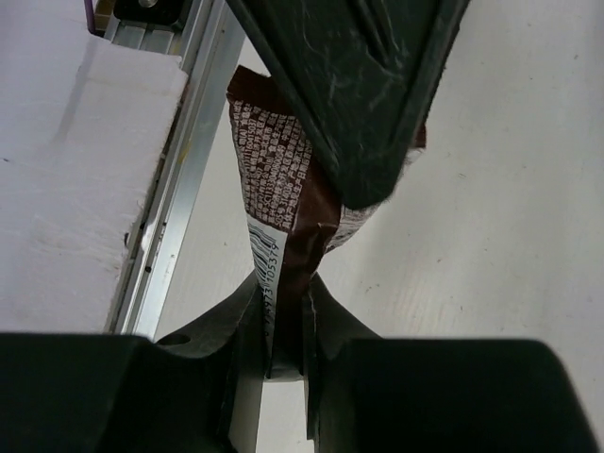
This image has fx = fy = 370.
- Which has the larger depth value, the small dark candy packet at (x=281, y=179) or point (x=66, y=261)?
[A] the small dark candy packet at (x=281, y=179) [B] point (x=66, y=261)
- [B]
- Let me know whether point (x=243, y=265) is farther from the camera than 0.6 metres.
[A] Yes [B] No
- [B]
